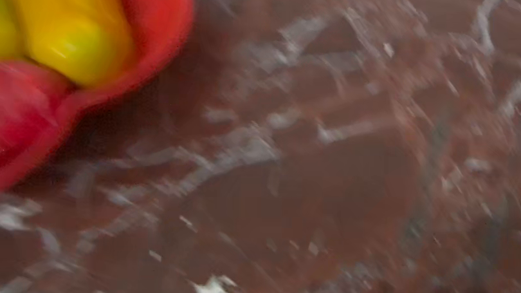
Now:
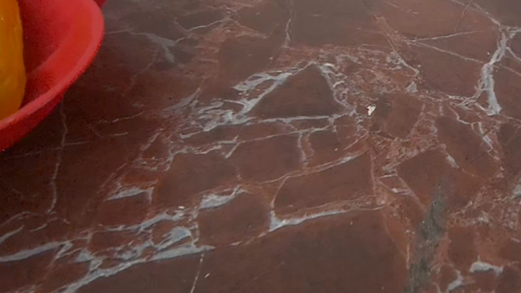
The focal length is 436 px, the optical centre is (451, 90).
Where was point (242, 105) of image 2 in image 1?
[288, 47]
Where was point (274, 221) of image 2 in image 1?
[324, 134]
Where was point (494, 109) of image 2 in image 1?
[488, 46]
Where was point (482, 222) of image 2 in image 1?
[475, 134]
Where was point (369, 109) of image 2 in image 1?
[387, 48]
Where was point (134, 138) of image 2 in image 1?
[212, 75]
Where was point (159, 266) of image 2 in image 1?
[248, 164]
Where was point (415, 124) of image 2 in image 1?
[424, 60]
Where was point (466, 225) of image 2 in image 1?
[464, 136]
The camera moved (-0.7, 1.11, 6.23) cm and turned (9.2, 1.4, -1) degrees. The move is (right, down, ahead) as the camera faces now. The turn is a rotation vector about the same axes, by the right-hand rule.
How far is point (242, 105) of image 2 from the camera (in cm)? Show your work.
Same point in image 1: (288, 47)
Lens distortion: small
Corrected for the turn = (288, 47) rotated by (-9.2, -1.4, 1) degrees = (276, 114)
Parallax in x = 276 - 242 = 34 px
Pixels from centre = 276 - 451 = -175 px
Depth = (focal length * move right - pixels from centre * move ahead) / parallax = (436 * (-0.7) - (-175) * 6.23) / 34 = (-305.2 - (-1090.25)) / 34 = 785.05 / 34 = 23.1 cm
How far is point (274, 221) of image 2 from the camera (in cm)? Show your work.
Same point in image 1: (324, 134)
Lens distortion: small, but non-square pixels can throw off triangulation
Estimated depth ~ 18.8 cm
